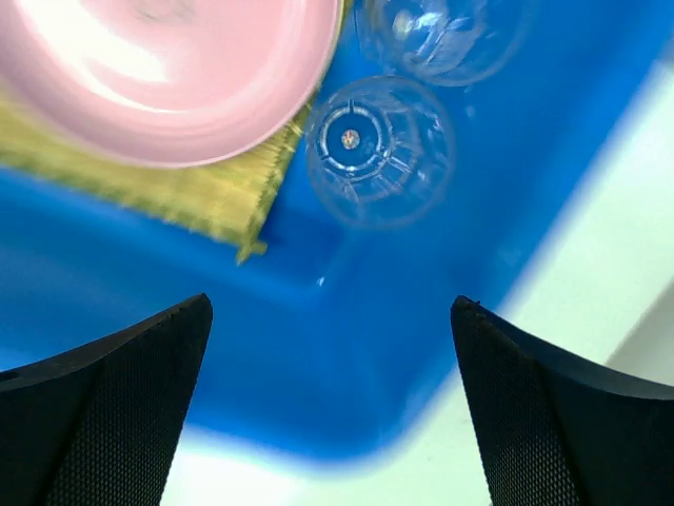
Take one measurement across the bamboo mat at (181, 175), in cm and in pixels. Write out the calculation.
True size ~ 16.5 cm
Endpoints: (19, 171), (283, 179)
Apparent size = sqrt((283 - 19)**2 + (179 - 171)**2) = 264 px
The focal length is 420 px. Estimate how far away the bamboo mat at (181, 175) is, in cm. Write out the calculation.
Depth = focal length * true size / apparent size = 420 * 16.5 / 264 = 26.2 cm
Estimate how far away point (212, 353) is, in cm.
23.8
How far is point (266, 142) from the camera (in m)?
0.28
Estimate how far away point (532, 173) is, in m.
0.20
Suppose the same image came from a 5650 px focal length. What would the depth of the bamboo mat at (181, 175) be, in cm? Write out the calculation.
Depth = focal length * true size / apparent size = 5650 * 16.5 / 264 = 353.1 cm
